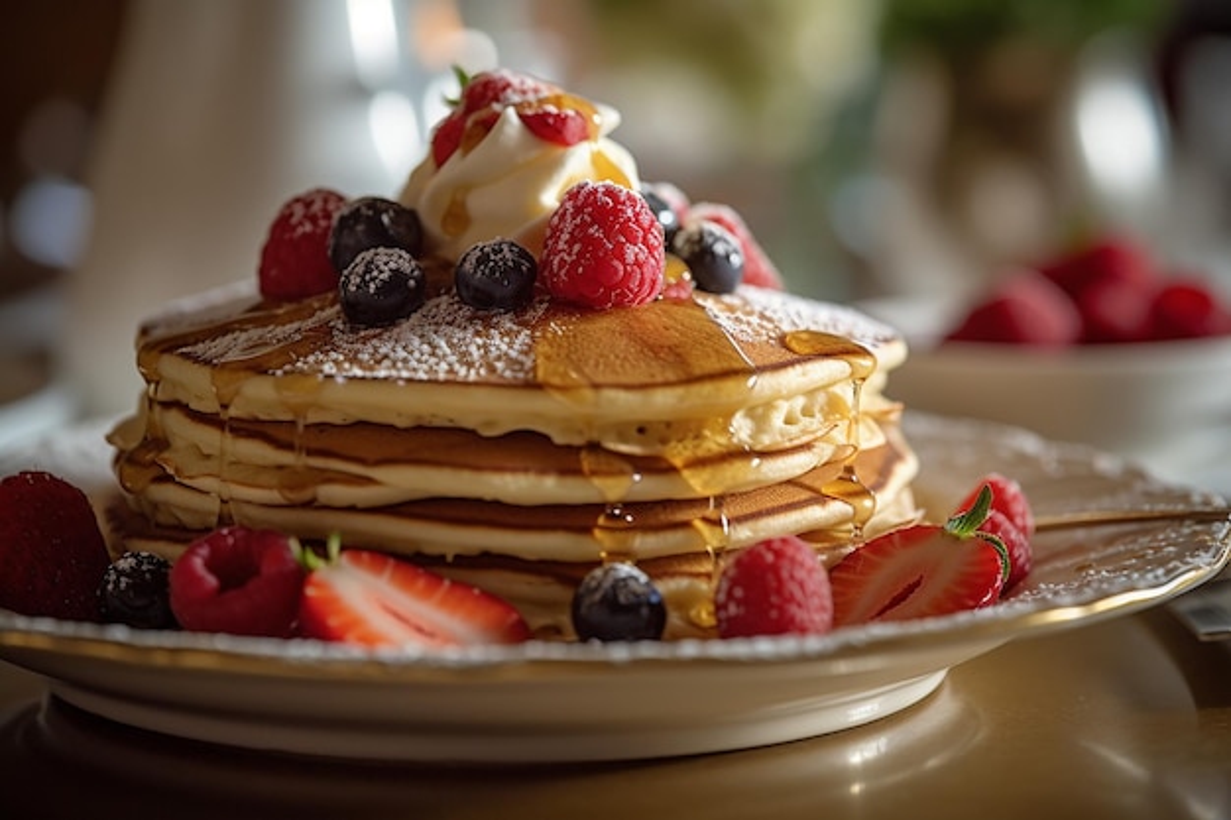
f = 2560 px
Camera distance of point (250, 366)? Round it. About 0.42 metres from the camera.
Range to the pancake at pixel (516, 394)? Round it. Around 0.40 metres.
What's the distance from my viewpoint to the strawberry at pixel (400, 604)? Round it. The strawberry at pixel (400, 604) sits about 0.39 metres away.
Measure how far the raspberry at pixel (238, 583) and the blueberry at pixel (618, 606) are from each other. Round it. Somewhere around 0.06 metres.
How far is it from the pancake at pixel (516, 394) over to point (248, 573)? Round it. roughly 0.05 metres
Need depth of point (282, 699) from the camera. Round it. Around 0.37 metres.
